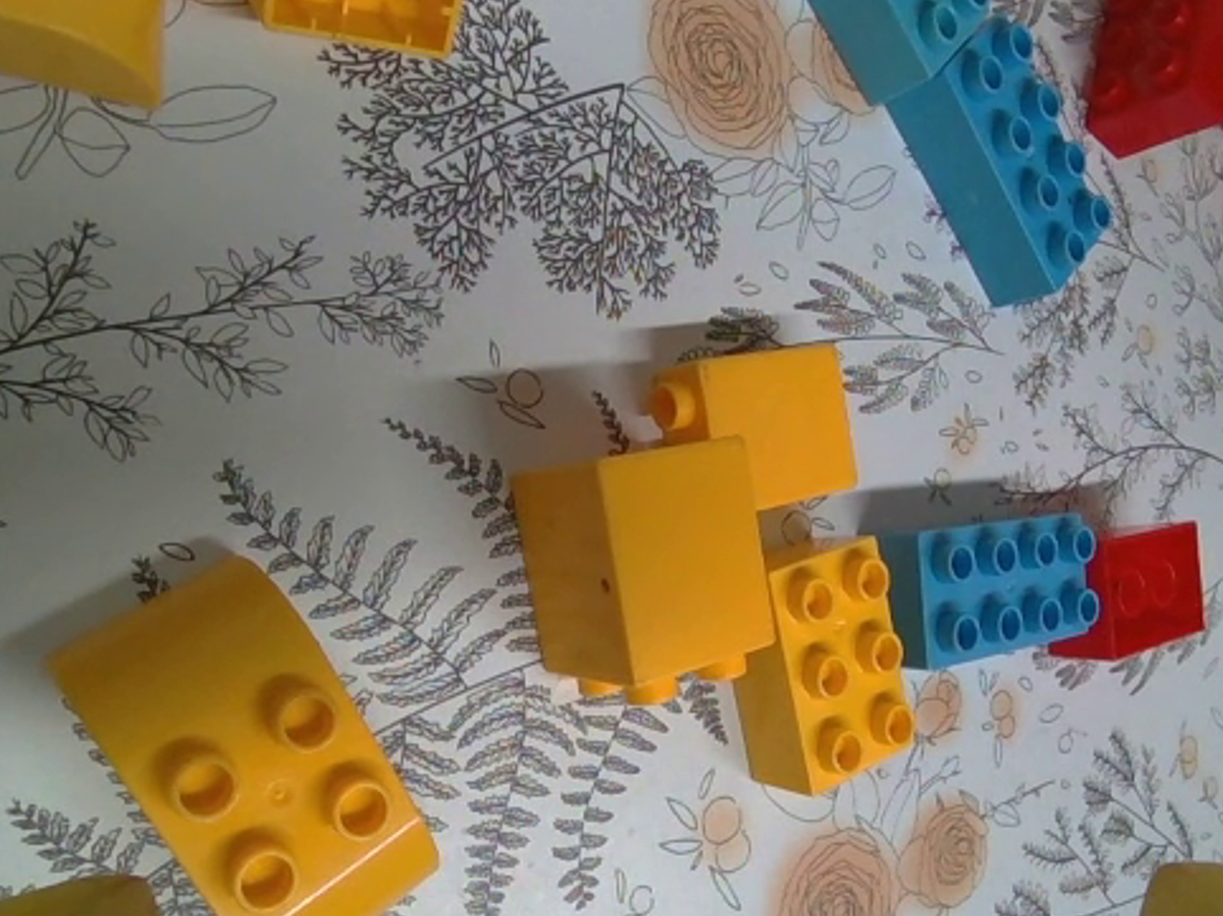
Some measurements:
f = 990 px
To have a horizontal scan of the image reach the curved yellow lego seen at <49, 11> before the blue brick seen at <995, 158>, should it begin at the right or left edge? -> left
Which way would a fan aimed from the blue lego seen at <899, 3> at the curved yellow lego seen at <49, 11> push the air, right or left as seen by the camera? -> left
